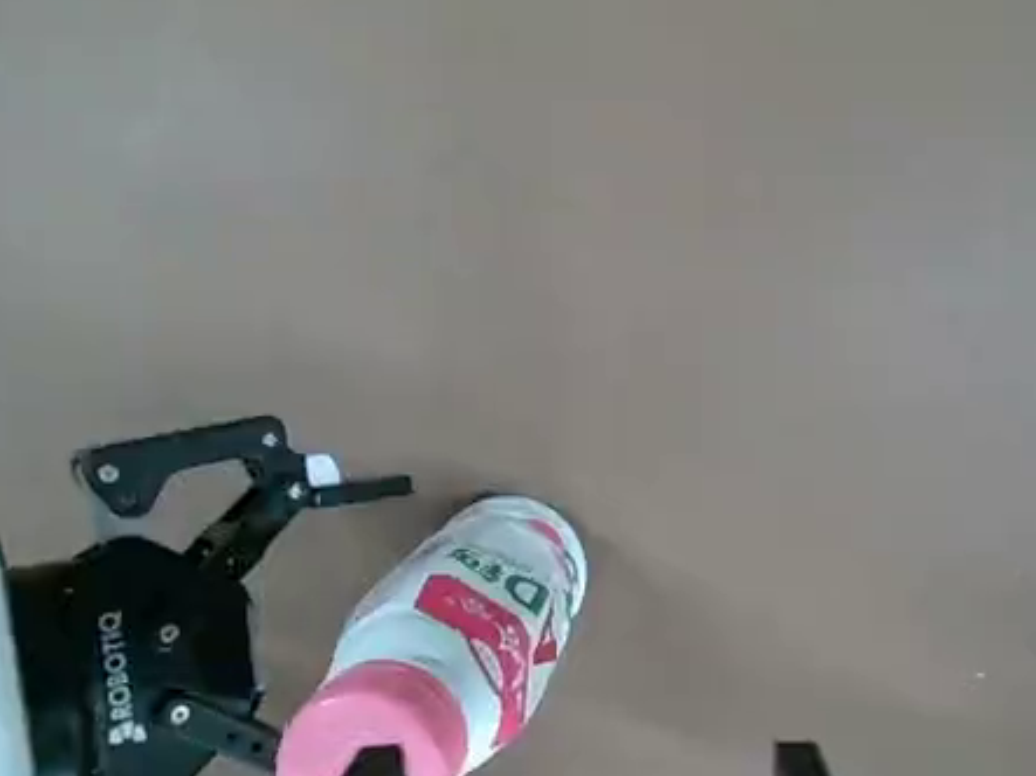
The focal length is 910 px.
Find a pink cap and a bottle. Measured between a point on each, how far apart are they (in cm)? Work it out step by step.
Pink cap: pixel (375, 704), depth ≈ 19.6 cm
Bottle: pixel (447, 653), depth ≈ 22.2 cm
Difference across the image ≈ 1.2 cm
Depth difference = 22.2 − 19.6 = 2.6 cm
Total distance = √(difference across the image² + depth difference²) = √(1.2² + 2.6²) = 2.9 cm
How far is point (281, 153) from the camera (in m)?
0.383
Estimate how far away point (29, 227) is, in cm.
38.9
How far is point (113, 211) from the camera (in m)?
0.387
